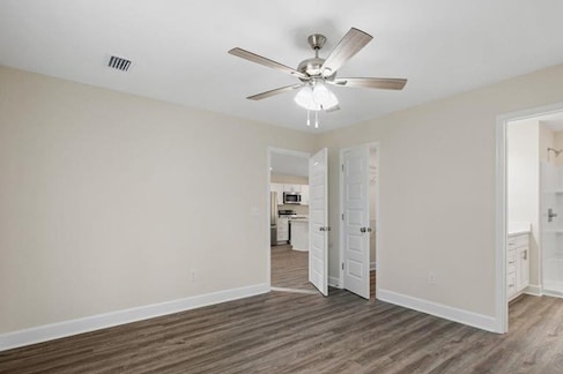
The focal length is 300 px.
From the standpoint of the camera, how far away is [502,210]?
283cm

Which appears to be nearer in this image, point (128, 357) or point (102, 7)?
point (102, 7)

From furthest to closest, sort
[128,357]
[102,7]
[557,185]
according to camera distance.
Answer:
[557,185], [128,357], [102,7]

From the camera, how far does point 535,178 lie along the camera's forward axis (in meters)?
4.06

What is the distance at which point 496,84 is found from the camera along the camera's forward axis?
2.93 metres

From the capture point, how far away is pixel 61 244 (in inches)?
128

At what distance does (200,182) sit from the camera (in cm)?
414

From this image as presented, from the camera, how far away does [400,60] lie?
2561 millimetres

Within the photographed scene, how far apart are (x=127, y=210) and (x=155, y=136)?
3.04 feet

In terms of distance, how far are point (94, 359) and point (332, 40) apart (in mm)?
3265

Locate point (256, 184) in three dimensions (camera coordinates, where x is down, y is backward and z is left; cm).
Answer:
(-3, -460, 35)

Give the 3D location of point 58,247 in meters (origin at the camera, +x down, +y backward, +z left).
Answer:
(0.61, -3.24, 2.18)

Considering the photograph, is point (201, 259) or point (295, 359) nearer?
point (295, 359)

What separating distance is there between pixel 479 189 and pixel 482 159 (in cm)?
32

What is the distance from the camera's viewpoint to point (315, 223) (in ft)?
15.9

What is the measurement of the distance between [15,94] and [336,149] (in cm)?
382

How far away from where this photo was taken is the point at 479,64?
101 inches

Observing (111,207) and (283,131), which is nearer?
(111,207)

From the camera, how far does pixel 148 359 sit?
2.64 metres

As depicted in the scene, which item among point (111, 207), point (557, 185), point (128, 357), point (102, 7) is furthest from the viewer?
point (557, 185)

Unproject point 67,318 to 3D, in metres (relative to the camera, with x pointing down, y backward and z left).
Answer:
(1.32, -3.22, 2.11)

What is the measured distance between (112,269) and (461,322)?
3882 millimetres

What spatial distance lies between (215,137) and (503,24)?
3370 millimetres
